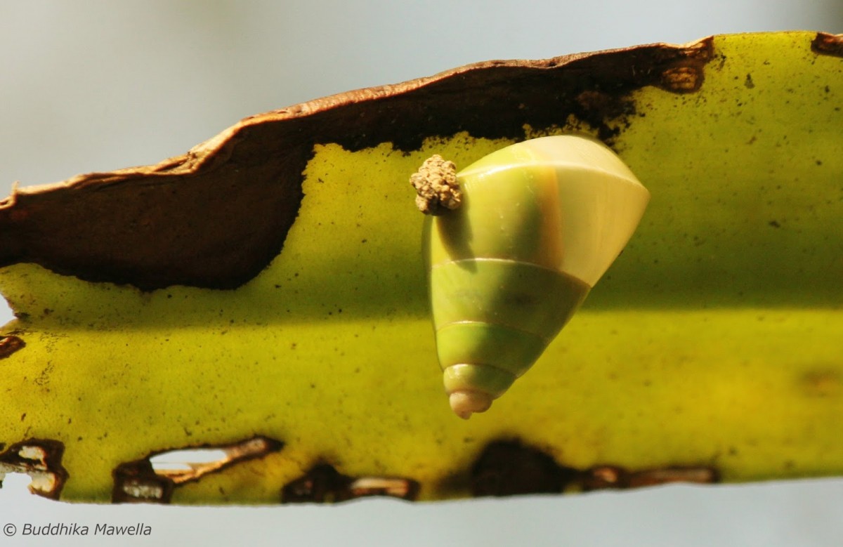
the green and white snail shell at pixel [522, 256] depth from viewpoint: 11.6cm.
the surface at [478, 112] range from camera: 12.8cm.
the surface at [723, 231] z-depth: 13.3cm.
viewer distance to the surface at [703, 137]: 13.1cm.
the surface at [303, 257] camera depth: 13.3cm.
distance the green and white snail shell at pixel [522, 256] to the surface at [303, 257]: 2.8cm.
